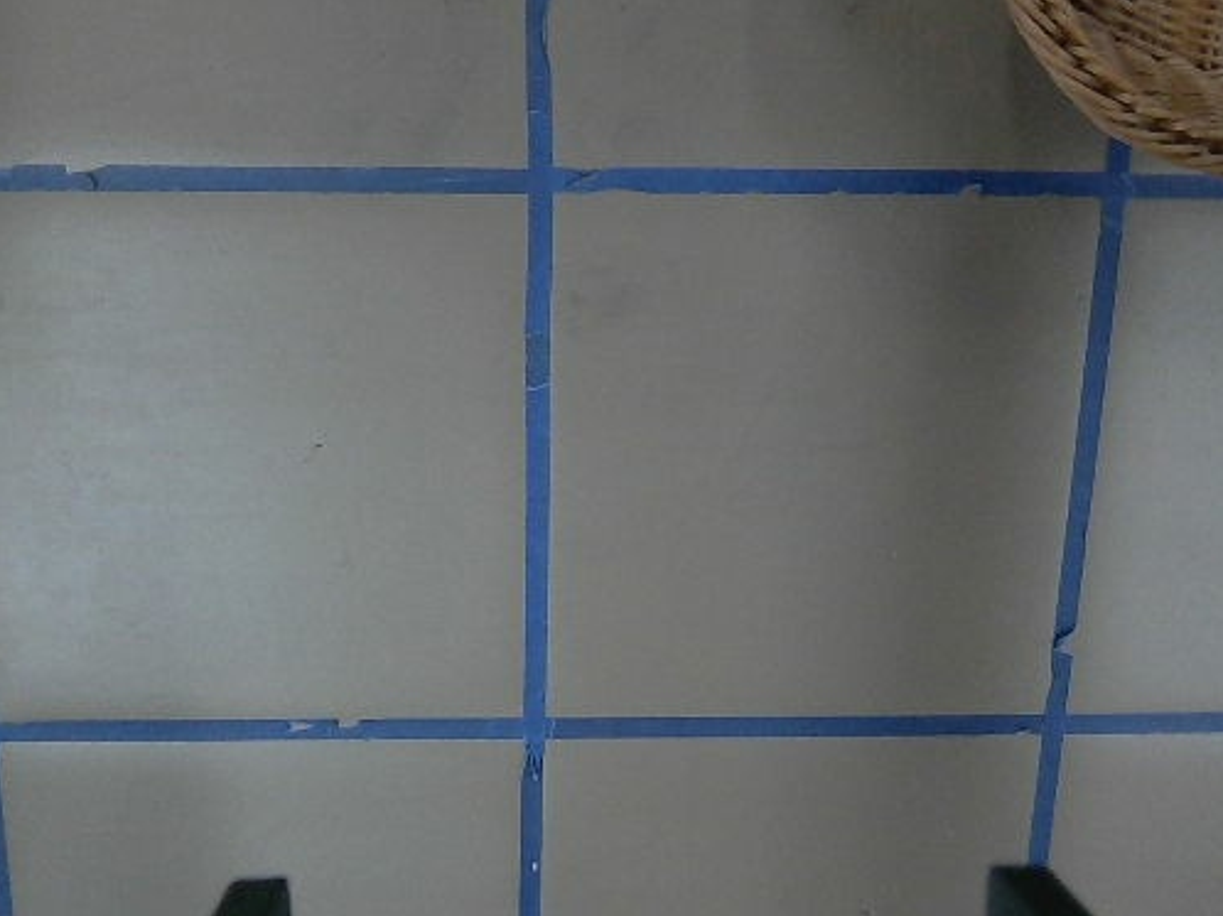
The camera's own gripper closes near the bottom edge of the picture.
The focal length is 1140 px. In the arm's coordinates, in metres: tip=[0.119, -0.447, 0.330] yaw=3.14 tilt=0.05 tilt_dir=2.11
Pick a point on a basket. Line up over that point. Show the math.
Basket: pixel (1172, 13)
Going straight down, the gripper lands at: (557, 501)
Offset right in the picture ≈ 0.243 m
Offset up in the picture ≈ 0.189 m
Picture right, in the arm's axes = (cos(yaw), sin(yaw)) = (cos(3.14), sin(3.14)) = (-1.000, 0.002)
Picture up, in the arm's axes = (-sin(yaw), cos(yaw)) = (-0.002, -1.000)
Move = offset right × picture right + offset up × picture up = 0.243 × (-1.000, 0.002) + 0.189 × (-0.002, -1.000) = (-0.243, -0.189) m
New position = tip + move = (0.119, -0.447) + (-0.243, -0.189) = (-0.124, -0.636) m
Length of the move = √((-0.243)² + (-0.189)²) = 0.308 m
Lined up to begin with (within 0.02 m)? 0.308 ≥ 0.02, so no
